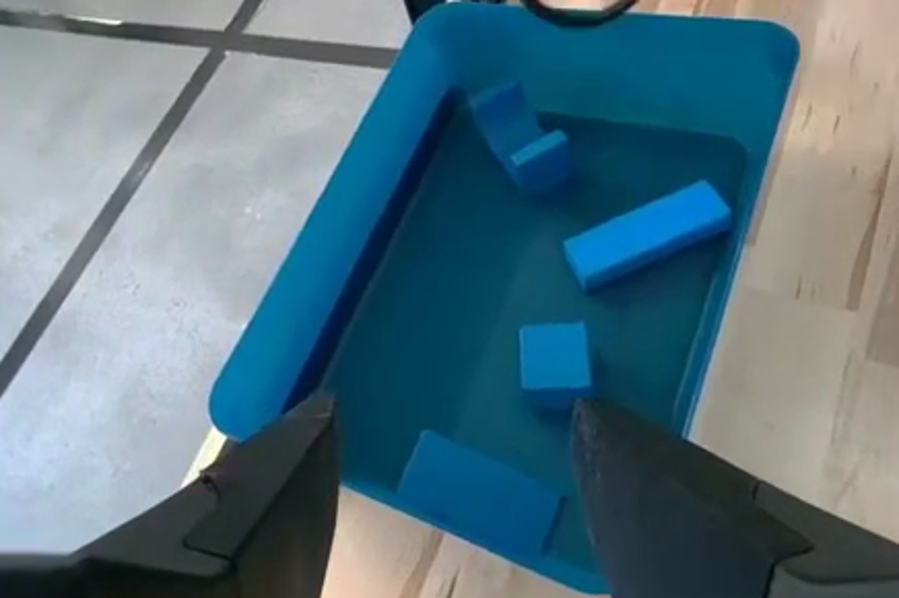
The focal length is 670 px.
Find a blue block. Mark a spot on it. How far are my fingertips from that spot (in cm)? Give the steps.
Where the fingertips would meet: at (470, 428), depth ~ 11.0 cm
Blue block: at (677, 221), depth ~ 31.3 cm
Forward = object depth - fingertip depth = 31.3 - 11.0 = 20.3 cm
Right of the fingertips ~ 11.6 cm
Down from the fingertips ~ -6.1 cm
Straight-line distance = sqrt(forward**2 + right**2 + down**2) = sqrt(20.3**2 + 11.6**2 + (-6.1)**2) = 24.2 cm
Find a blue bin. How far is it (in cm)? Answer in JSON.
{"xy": [425, 267], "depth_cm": 36.2}
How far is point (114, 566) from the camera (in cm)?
3.9
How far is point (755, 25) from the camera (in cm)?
28.7
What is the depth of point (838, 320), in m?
0.288
